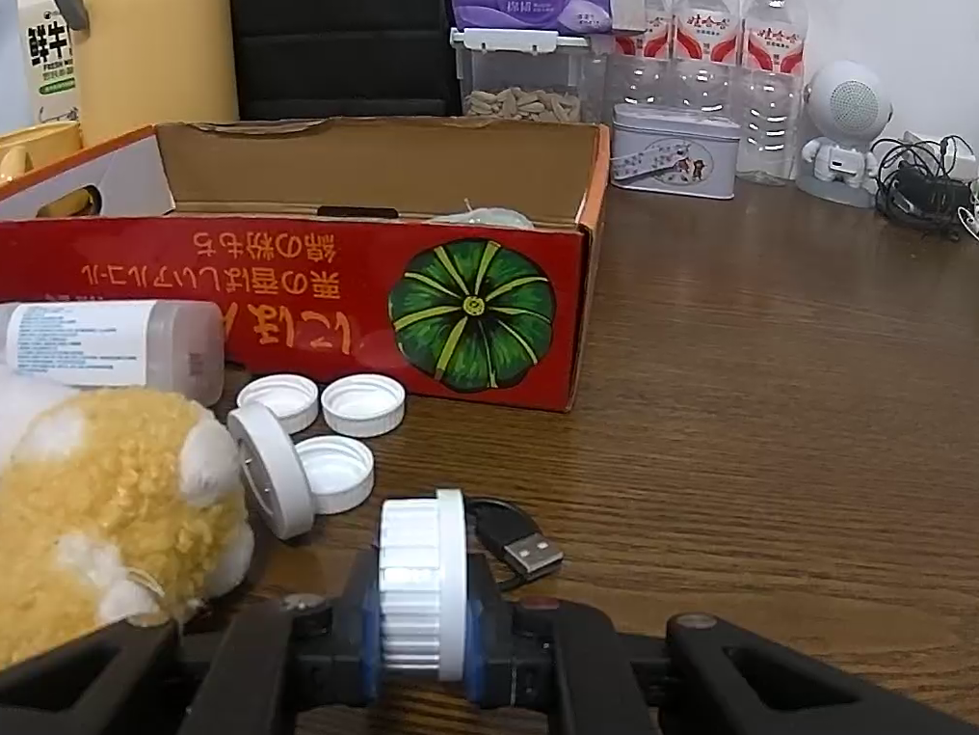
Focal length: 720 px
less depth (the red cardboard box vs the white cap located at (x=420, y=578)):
The white cap
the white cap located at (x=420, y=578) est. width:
0.014 m
